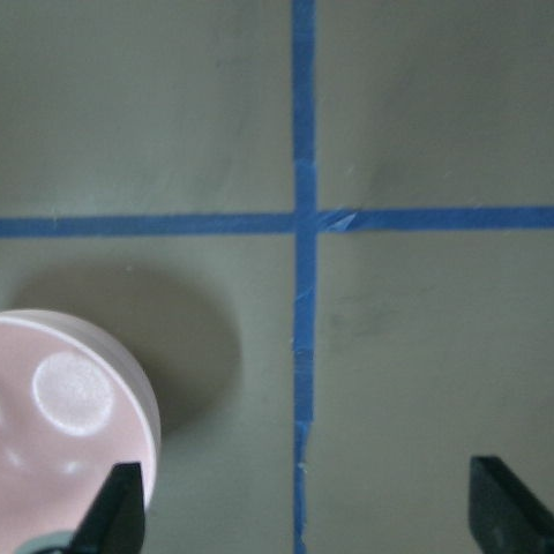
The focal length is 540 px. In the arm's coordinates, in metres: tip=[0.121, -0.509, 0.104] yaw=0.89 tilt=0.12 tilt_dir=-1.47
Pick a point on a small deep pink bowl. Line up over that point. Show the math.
Small deep pink bowl: pixel (19, 406)
Going straight down, the gripper lands at: (307, 357)
Error right in the image: about -0.148 m
Error up in the image: about -0.025 m
Image right, in the arm's axes = (cos(yaw), sin(yaw)) = (cos(0.89), sin(0.89)) = (0.629, 0.777)
Image up, in the arm's axes = (-sin(yaw), cos(yaw)) = (-0.777, 0.629)
Move = error right * image right + error up * image up = -0.148 * (0.629, 0.777) + (-0.025) * (-0.777, 0.629) = (-0.074, -0.131) m
New position = tip + move = (0.121, -0.509) + (-0.074, -0.131) = (0.047, -0.640) m
Distance to move = sqrt((-0.074)^2 + (-0.131)^2) = 0.150 m
Lined up already (within 0.02 m)? 0.150 >= 0.02, so no
